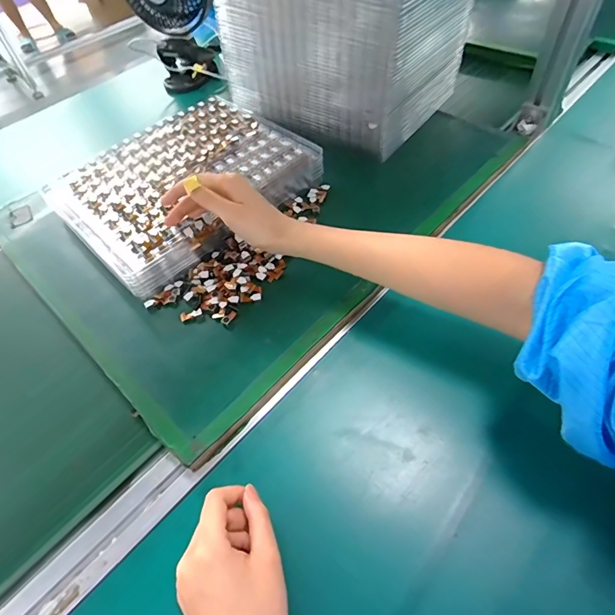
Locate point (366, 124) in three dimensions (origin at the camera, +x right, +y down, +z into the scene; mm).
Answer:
(80, -246, 539)

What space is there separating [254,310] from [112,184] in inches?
9.87

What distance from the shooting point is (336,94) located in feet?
1.760

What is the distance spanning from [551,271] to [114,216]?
17.00 inches

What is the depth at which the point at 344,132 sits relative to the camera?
57.2 centimetres

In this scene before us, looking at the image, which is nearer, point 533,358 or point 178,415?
point 533,358

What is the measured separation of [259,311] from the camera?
41.6cm

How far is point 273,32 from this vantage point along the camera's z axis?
20.89 inches

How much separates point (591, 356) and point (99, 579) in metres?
0.374

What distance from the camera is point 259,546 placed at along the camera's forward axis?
0.274 meters

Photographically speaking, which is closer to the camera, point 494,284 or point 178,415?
point 494,284

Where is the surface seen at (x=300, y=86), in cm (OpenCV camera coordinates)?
(-1.0, -30.8, 56.1)

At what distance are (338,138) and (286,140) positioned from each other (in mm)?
94

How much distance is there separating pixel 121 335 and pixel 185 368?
8.4 cm

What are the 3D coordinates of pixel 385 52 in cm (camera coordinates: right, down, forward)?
(9.1, -29.5, 46.5)

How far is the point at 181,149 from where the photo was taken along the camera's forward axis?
0.523 meters

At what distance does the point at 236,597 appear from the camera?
0.247m

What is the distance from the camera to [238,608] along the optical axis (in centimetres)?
24.4

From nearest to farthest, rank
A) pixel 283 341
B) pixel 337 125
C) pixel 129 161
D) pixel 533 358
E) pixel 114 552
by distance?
1. pixel 533 358
2. pixel 114 552
3. pixel 283 341
4. pixel 129 161
5. pixel 337 125

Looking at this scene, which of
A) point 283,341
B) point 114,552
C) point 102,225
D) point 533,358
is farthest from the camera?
point 102,225

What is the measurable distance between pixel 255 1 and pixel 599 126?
51.1cm

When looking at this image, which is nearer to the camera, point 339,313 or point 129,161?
point 339,313

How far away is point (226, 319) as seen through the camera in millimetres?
408
